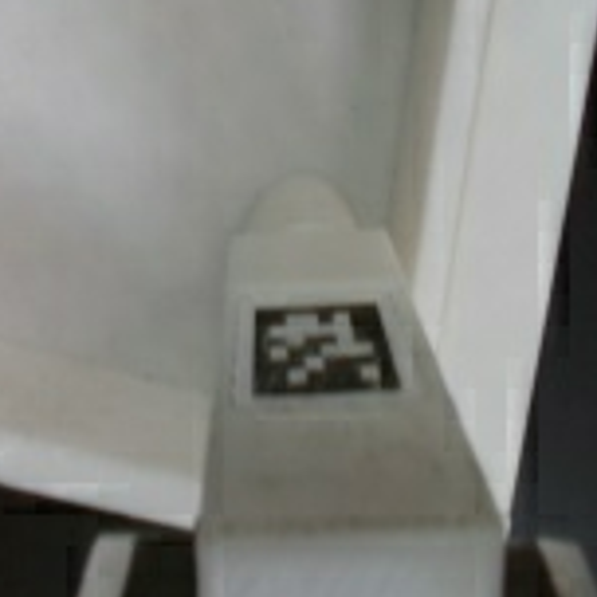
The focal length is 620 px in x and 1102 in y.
What's the camera's distance to the spot at (170, 567)? (in cm) Along the camera's viewing axis, the spot at (170, 567) is 8.4 centimetres out.
What's the camera's distance to the spot at (312, 29)? (in cm) Along the camera's viewing axis, the spot at (312, 29) is 14.0 centimetres out.
What's the camera's distance to the spot at (288, 587)? (in cm) Along the camera's viewing axis, the spot at (288, 587) is 6.2 centimetres out.
What's the camera's distance to the spot at (551, 496)? (in cm) Along the camera's viewing axis, the spot at (551, 496) is 16.8 centimetres out.
